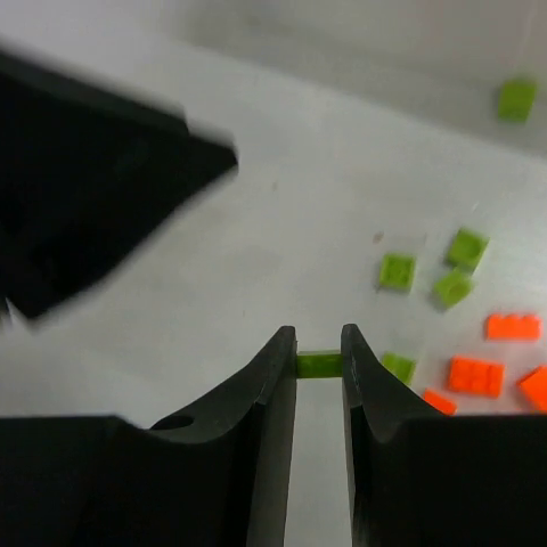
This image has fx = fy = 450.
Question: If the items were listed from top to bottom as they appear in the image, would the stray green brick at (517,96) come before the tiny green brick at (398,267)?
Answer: yes

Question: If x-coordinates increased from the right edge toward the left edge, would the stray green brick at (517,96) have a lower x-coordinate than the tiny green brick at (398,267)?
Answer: yes

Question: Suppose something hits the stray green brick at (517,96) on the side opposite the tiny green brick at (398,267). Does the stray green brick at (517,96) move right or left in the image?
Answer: left

